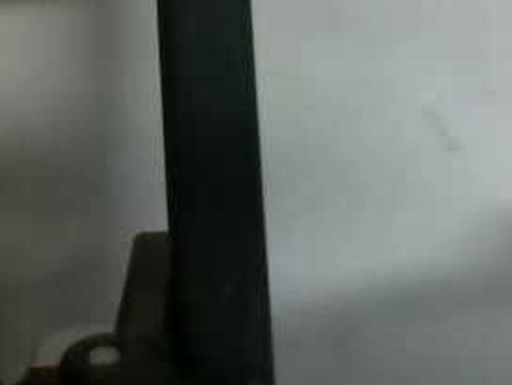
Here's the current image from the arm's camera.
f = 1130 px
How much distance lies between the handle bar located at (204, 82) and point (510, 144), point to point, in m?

approx. 0.094 meters

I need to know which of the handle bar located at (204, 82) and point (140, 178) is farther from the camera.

point (140, 178)

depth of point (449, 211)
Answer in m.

approx. 0.234 meters

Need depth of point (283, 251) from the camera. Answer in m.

approx. 0.235 meters

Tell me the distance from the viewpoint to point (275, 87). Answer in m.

approx. 0.236 meters

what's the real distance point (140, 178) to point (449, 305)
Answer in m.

approx. 0.068 meters

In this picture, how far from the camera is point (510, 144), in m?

approx. 0.234 meters

